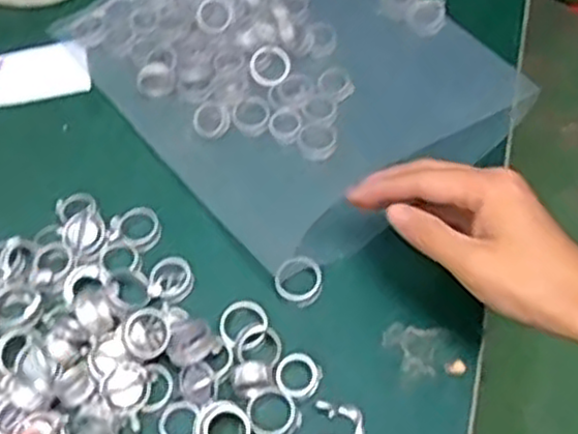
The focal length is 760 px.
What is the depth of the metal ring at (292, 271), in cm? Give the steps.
Edge pixels: (302, 256), (302, 305)
True size ≈ 2.9 cm
Apparent size = 305 - 256 = 49 px
Distance = focal length × true size / apparent size = 760 × 2.9 / 49 = 45.0 cm
